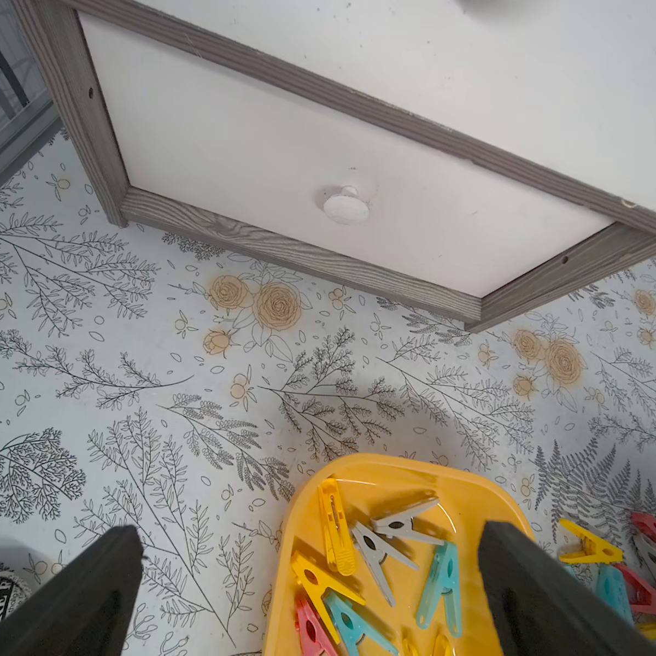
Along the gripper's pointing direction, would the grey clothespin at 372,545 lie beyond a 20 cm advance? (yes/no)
No.
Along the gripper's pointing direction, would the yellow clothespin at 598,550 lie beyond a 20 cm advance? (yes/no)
No.
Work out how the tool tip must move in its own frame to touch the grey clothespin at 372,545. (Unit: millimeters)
Right by 48 mm; down by 157 mm; forward by 107 mm.
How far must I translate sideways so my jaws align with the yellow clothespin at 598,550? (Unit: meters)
Right by 0.240 m.
